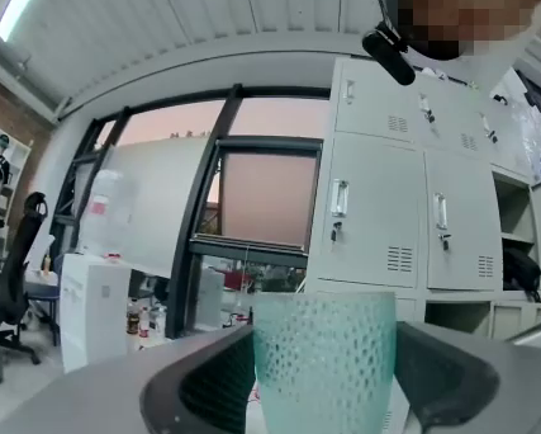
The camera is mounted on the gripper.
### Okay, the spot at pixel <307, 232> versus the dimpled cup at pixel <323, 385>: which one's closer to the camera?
The dimpled cup at pixel <323, 385>

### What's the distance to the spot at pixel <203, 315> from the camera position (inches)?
About 55 inches

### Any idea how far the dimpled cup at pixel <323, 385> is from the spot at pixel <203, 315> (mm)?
About 1591 millimeters

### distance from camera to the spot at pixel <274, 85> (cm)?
About 169 centimeters

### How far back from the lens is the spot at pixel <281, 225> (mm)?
About 1362 millimeters

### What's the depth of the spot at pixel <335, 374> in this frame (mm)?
About 61 millimeters

